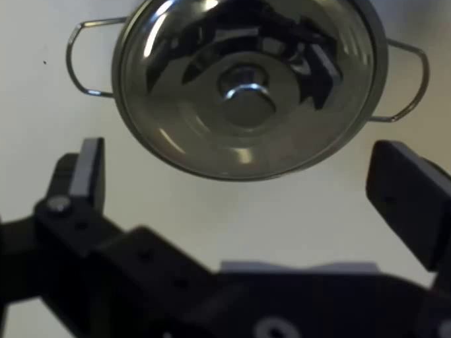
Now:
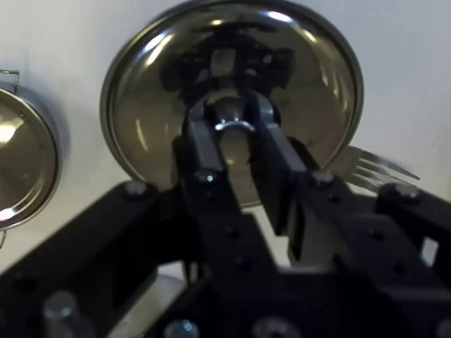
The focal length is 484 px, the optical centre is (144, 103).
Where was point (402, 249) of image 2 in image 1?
on the gripper
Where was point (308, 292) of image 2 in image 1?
on the gripper
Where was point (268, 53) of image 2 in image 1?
moved
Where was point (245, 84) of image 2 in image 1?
moved
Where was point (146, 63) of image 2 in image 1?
moved
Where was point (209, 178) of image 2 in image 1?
on the gripper
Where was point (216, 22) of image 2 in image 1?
moved
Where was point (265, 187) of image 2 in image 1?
on the gripper
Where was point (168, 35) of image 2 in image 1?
moved
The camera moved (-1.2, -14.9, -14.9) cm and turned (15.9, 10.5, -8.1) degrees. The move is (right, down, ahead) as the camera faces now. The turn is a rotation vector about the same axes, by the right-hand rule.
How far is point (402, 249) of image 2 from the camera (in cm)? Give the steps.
In image 1: it moves with the camera, so can't triangulate
Estimated depth ≈ 9.4 cm
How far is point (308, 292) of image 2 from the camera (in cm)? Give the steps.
In image 1: it moves with the camera, so can't triangulate
Estimated depth ≈ 8.9 cm
